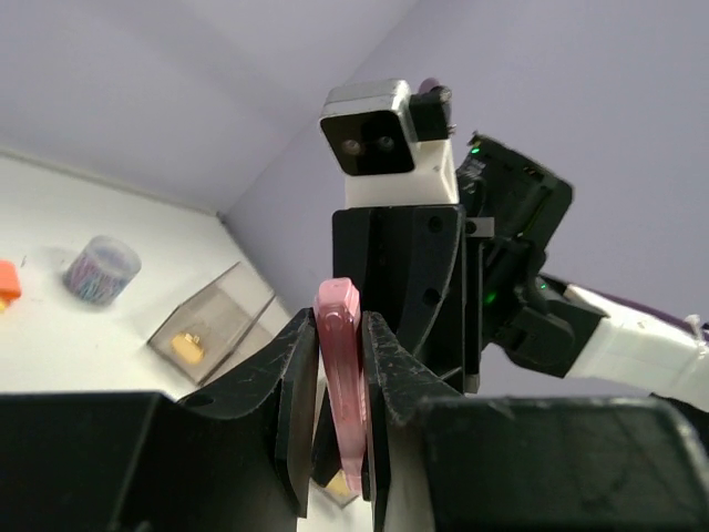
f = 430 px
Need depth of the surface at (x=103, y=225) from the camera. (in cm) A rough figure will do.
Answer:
60
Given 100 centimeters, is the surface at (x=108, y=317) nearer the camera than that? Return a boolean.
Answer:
true
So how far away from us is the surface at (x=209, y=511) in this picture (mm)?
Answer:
40
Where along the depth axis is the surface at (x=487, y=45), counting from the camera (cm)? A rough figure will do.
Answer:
79
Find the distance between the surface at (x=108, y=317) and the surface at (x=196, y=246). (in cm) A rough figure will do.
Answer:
30
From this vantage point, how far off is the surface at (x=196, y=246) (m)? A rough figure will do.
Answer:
0.76
